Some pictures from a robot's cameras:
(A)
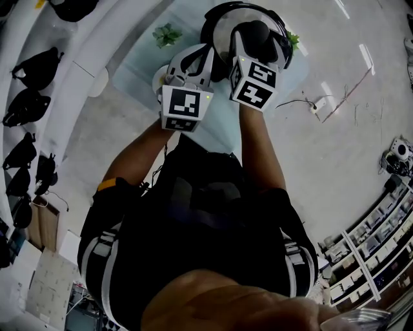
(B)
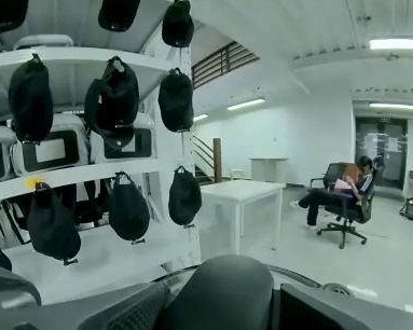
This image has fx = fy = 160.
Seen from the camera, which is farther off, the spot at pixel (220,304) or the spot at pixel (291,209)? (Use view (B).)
spot at pixel (291,209)

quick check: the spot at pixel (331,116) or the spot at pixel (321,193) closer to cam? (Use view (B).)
spot at pixel (321,193)

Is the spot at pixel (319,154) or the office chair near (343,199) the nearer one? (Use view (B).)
office chair near (343,199)

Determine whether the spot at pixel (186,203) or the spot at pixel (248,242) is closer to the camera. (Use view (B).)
spot at pixel (186,203)

